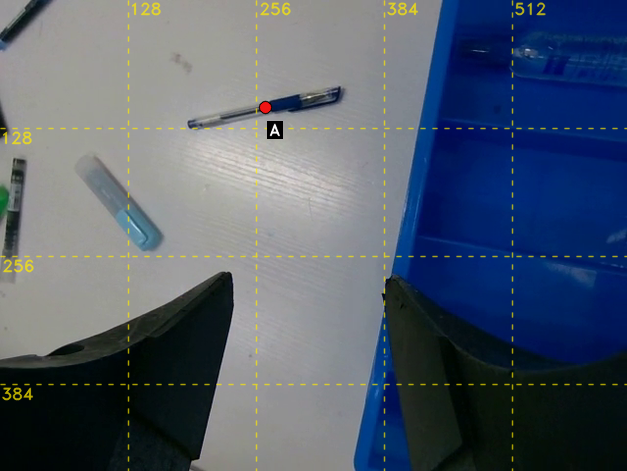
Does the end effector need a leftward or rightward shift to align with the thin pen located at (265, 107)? Left.
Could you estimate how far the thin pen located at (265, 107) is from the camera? About 34.9 cm.
